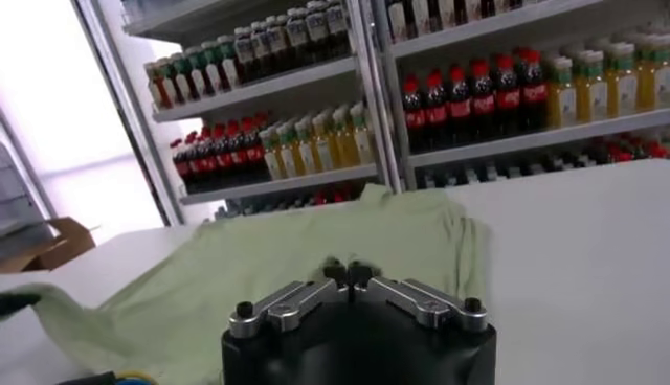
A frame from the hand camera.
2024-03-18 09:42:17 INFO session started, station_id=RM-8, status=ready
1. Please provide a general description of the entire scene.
A light green piece of fabric, which appears to be a garment, lies spread on a white surface in front of a black and silver gripper. Behind it stand shelves lined with rows of bottles, some holding dark liquid with red caps and others holding yellow or orange liquid. A brown cardboard box is partly visible at the left.
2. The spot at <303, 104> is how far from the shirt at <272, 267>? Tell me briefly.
~1.13 metres
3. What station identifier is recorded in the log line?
RM-8
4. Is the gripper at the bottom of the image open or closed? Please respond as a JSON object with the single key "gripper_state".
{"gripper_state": "closed"}
